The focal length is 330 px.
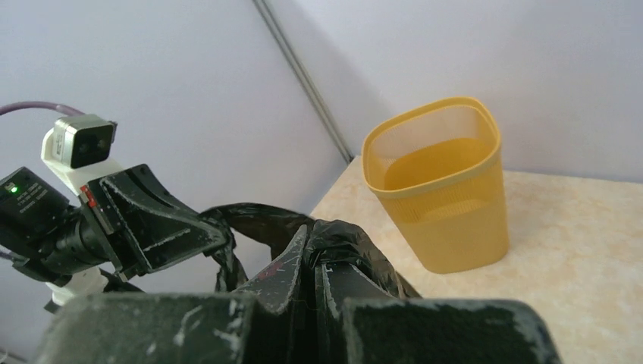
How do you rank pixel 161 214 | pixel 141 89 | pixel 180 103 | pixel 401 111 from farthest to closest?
pixel 401 111, pixel 180 103, pixel 141 89, pixel 161 214

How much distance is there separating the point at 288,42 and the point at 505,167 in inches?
28.78

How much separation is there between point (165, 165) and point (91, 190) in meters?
0.594

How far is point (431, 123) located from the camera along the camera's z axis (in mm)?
729

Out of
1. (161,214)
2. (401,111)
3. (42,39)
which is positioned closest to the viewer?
(161,214)

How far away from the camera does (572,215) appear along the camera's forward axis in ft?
2.276

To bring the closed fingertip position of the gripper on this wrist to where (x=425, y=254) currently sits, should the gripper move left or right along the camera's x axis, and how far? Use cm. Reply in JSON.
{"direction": "right", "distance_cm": 22.7}

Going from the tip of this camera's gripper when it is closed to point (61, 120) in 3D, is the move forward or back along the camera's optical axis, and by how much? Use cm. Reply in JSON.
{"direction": "forward", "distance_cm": 13.1}

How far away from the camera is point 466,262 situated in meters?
0.695

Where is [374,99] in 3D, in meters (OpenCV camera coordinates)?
(0.159, -0.254, 0.985)

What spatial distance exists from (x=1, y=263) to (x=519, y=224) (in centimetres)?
106.9

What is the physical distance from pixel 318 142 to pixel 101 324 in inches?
45.67

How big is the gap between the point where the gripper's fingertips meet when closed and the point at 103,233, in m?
0.239

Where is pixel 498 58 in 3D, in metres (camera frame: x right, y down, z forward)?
(0.368, -0.261, 0.677)

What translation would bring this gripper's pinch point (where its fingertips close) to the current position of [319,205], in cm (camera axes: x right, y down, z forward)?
(-0.4, 5.4, 98.0)

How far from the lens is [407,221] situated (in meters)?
0.625

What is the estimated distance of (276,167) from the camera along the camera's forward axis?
1072 millimetres

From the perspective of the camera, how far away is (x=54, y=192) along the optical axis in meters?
0.329

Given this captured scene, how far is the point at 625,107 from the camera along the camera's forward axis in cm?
60.2

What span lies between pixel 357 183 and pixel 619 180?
67.0cm

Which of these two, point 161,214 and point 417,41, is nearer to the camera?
point 161,214

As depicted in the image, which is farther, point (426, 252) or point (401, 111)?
point (401, 111)

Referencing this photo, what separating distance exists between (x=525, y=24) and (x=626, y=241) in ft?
1.480

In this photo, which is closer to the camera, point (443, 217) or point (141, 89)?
point (443, 217)

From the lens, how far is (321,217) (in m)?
1.080

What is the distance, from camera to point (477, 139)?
0.677m

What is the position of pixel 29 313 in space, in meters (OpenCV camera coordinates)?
(-0.598, 0.264, 0.662)
